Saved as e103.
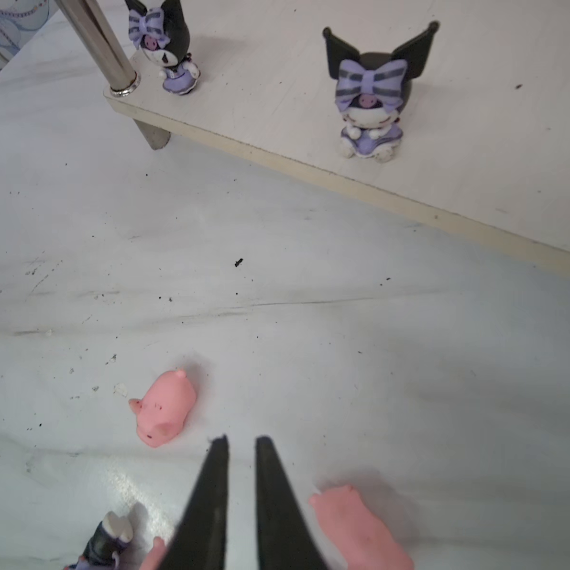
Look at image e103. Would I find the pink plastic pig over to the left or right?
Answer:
left
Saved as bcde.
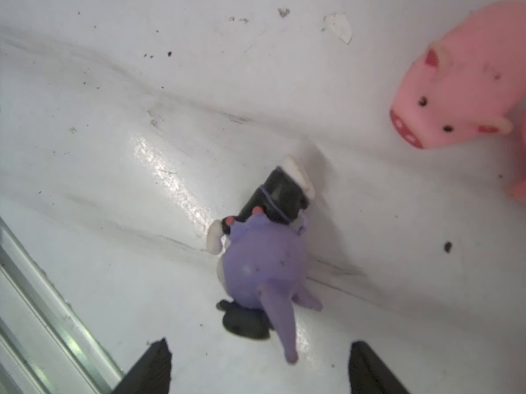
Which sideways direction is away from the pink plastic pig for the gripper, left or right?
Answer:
left
